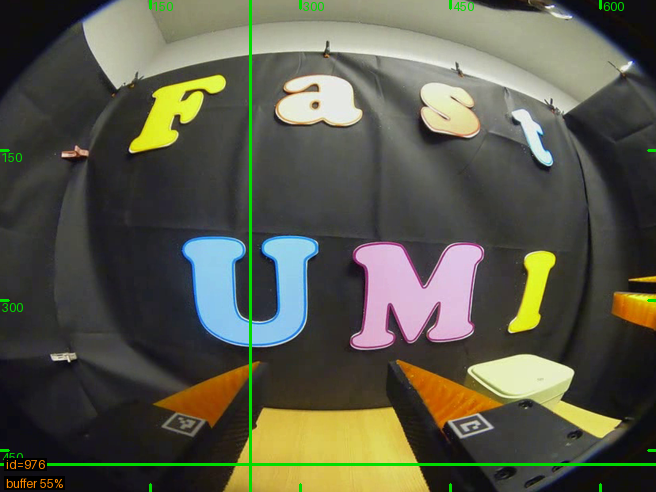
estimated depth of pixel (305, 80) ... 56.5 cm
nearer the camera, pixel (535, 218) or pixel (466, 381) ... pixel (466, 381)
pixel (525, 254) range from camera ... 58.6 cm
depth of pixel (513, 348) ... 59.0 cm
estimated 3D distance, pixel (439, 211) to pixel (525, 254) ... 33.3 cm
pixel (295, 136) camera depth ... 55.8 cm
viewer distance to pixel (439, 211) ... 58.1 cm
